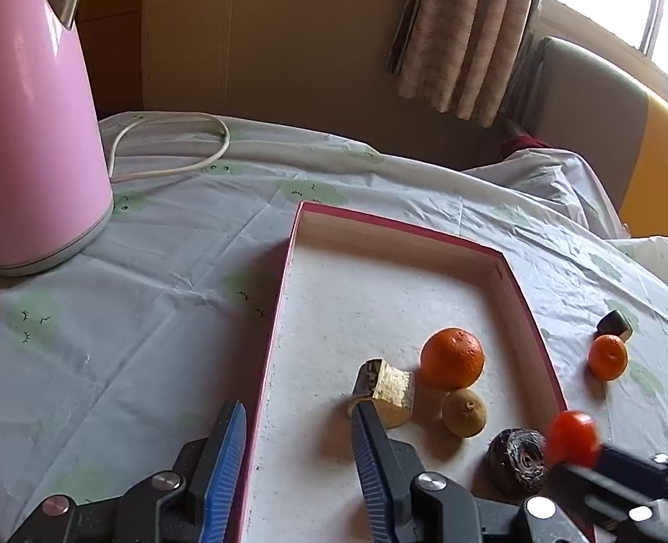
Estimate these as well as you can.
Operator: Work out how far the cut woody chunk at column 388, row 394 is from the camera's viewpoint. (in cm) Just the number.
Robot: 18
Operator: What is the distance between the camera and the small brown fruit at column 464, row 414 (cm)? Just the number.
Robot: 19
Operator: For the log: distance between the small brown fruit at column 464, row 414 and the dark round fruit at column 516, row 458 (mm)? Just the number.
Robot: 40
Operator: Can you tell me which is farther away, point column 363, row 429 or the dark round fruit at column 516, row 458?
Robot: dark round fruit at column 516, row 458
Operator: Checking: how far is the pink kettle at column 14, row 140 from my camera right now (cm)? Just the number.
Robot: 17
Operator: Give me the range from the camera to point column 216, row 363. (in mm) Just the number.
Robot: 205
